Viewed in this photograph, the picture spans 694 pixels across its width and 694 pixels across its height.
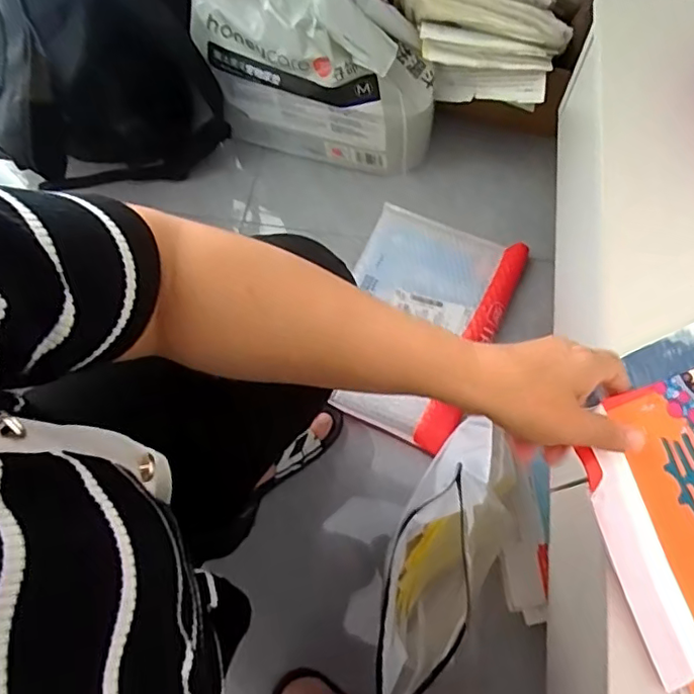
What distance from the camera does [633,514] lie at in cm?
37.1

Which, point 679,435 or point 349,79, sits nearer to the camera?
point 679,435

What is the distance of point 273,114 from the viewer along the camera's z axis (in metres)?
0.923

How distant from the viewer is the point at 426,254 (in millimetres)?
882

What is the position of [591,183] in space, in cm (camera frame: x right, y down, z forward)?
(28.8, -19.2, 64.1)

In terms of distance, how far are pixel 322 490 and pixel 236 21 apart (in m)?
0.658

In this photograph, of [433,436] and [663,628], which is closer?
[663,628]

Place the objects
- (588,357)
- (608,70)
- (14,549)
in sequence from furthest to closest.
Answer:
1. (608,70)
2. (588,357)
3. (14,549)

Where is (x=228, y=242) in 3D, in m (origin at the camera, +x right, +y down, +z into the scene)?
(-0.067, -0.062, 0.349)

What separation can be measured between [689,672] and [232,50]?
0.868m

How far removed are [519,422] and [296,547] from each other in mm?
587

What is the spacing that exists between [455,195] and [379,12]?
12.23 inches

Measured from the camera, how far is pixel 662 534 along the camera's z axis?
371 millimetres

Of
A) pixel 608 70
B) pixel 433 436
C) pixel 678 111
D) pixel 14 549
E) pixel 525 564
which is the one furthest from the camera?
pixel 433 436

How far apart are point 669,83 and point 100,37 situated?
70.5 centimetres

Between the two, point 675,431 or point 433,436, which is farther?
point 433,436

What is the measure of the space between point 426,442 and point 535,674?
0.999 feet

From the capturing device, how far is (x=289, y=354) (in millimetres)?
348

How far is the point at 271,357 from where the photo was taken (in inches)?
13.95

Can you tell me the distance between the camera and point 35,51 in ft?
2.714

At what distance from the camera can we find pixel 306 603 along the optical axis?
85.1 cm

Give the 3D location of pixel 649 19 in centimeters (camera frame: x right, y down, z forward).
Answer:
(32.2, -34.8, 55.8)

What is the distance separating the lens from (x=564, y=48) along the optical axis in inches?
29.74
